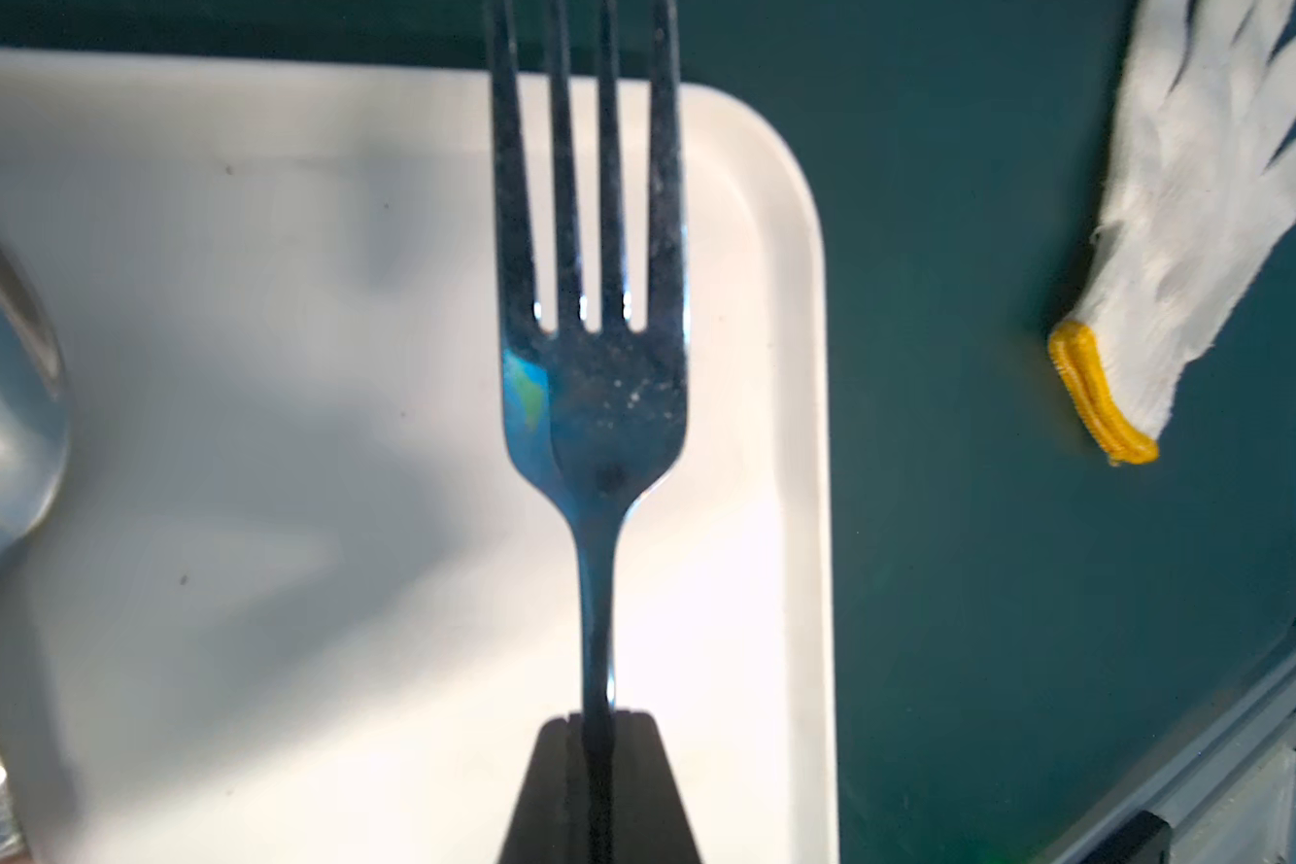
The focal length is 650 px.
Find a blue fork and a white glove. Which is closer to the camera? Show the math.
Blue fork: pixel (595, 390), depth ≈ 8.4 cm
White glove: pixel (1204, 199), depth ≈ 24.4 cm
Comparison: 8.4 < 24.4
Closer to the camera: blue fork
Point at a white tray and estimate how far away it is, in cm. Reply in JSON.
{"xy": [284, 629], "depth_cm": 11.2}
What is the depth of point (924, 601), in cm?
20.4
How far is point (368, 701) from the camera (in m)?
0.12
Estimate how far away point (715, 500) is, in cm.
15.5
